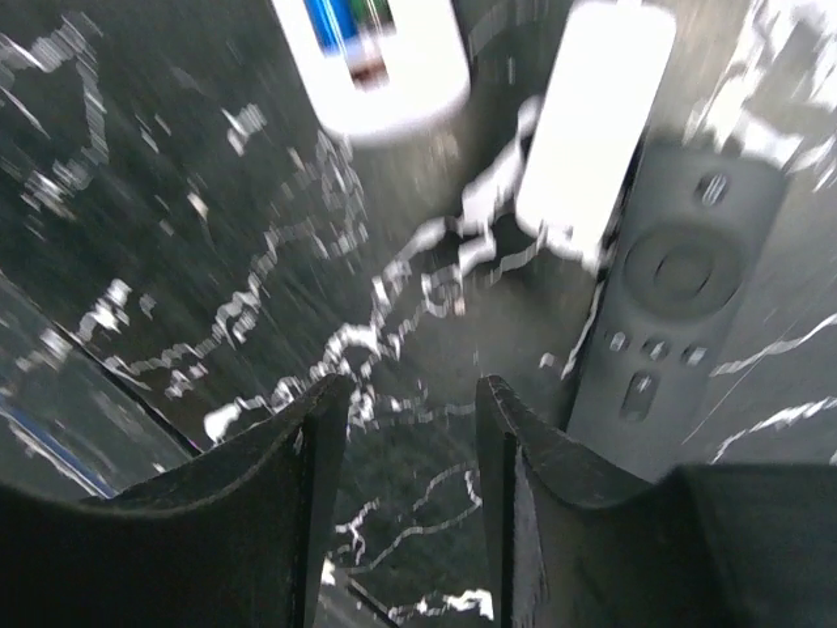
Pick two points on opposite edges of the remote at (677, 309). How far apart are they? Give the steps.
True size ≈ 3.9 cm
Edge pixels: (607, 281), (727, 329)
Size in the image = √((727 - 607)² + (329 - 281)²) = 129 px
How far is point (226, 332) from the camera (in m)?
0.224
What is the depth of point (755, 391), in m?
0.187
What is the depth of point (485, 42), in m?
0.156
